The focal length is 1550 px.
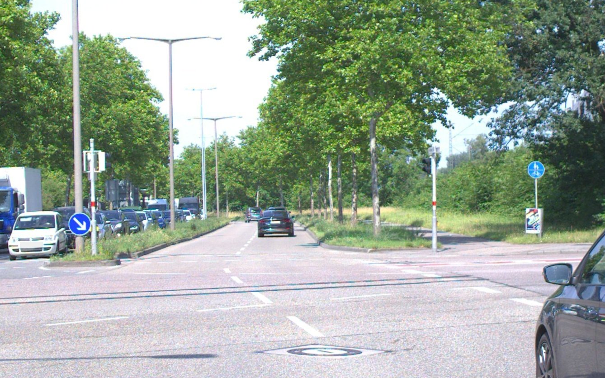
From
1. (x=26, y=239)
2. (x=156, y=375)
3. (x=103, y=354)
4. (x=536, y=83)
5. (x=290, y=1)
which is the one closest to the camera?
(x=156, y=375)

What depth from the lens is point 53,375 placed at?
13081mm

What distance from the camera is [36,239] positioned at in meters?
48.8

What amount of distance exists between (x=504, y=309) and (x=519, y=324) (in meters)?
2.63

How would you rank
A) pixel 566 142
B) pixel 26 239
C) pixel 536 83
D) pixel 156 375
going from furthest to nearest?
pixel 566 142, pixel 536 83, pixel 26 239, pixel 156 375

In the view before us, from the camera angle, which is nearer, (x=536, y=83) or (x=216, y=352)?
(x=216, y=352)

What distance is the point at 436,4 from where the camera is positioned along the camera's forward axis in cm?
5555

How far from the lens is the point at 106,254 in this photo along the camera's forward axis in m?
41.1

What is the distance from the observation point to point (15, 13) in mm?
59418

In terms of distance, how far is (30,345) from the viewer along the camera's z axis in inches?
617

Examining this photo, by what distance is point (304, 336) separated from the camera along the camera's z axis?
16.6 m

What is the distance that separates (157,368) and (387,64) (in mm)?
41057

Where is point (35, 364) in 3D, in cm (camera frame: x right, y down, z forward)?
(-239, 156, 1379)

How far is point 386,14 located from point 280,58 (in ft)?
15.8

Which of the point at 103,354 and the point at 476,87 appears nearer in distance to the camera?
the point at 103,354

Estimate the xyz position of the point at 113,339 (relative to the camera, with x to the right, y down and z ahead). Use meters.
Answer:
(-2.00, 1.58, 16.35)

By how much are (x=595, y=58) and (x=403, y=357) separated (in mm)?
49019

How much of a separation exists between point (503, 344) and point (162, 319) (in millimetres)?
5129

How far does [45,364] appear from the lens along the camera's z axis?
45.3ft

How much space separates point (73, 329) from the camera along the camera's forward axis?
17.7m

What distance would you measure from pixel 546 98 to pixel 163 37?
66.1 feet

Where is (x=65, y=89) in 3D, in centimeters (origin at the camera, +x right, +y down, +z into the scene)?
(-1139, -474, 7423)

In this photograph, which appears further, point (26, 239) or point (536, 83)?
point (536, 83)
